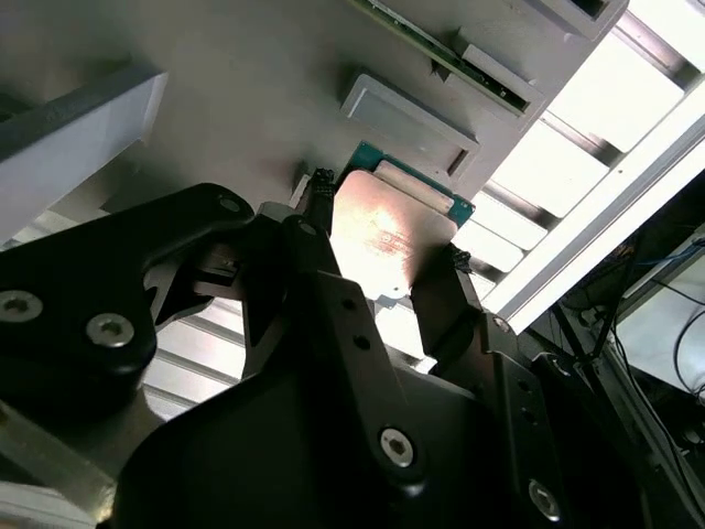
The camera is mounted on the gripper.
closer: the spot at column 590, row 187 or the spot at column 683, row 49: the spot at column 683, row 49
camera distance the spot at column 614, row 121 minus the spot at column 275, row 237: 78 mm
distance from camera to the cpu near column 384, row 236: 145 mm
